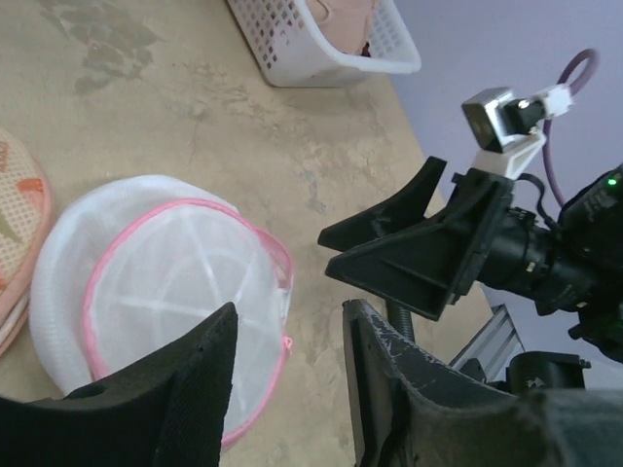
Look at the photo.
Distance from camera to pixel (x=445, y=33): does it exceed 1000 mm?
No
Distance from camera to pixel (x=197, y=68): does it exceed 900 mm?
No
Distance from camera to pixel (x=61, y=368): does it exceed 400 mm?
No
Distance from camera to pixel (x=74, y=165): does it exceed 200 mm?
Yes
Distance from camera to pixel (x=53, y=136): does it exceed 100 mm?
Yes
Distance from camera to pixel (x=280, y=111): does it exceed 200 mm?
Yes
